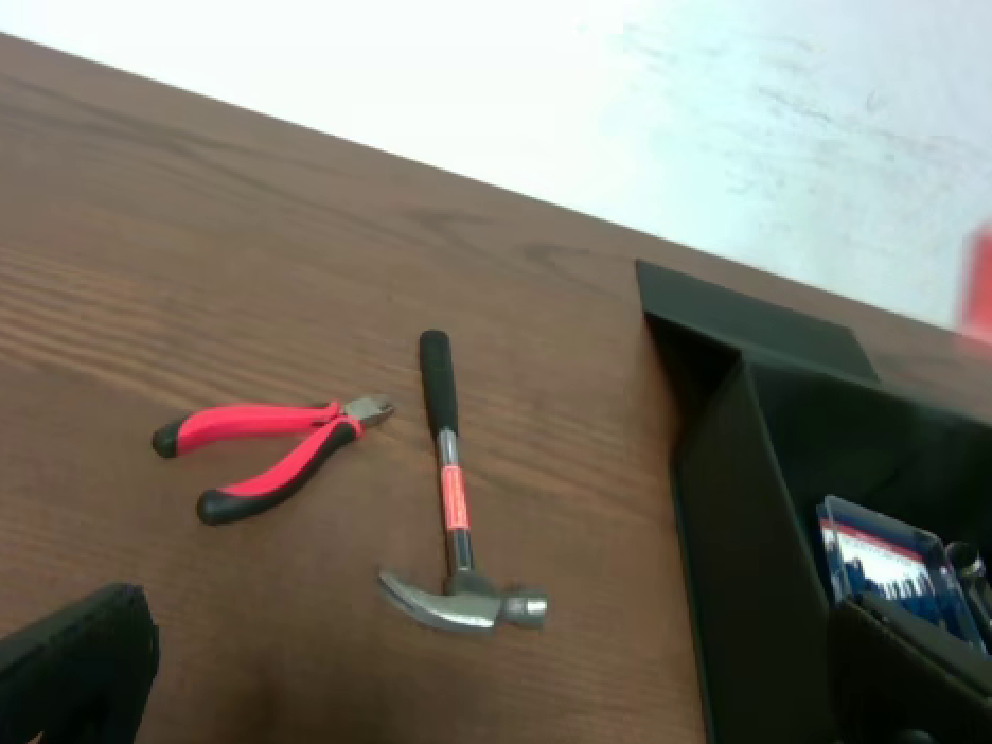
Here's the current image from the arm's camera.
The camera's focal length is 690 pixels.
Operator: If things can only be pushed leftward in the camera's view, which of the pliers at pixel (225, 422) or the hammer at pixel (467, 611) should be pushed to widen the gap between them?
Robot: the pliers
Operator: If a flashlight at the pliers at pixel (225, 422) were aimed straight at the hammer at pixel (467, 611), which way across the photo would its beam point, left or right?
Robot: right
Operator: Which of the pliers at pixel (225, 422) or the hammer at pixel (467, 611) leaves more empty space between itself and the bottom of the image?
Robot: the pliers
